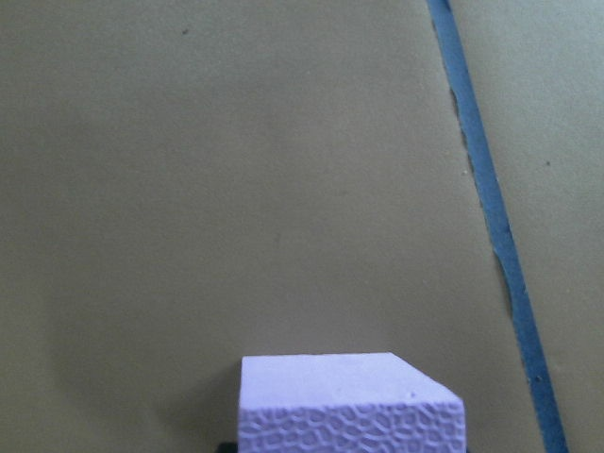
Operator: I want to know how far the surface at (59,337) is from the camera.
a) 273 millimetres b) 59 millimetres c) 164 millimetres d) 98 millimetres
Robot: c)
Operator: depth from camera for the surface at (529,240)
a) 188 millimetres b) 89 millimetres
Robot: a)
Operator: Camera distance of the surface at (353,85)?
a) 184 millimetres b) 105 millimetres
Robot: a)
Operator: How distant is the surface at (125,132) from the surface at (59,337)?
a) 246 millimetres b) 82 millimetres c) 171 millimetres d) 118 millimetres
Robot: b)
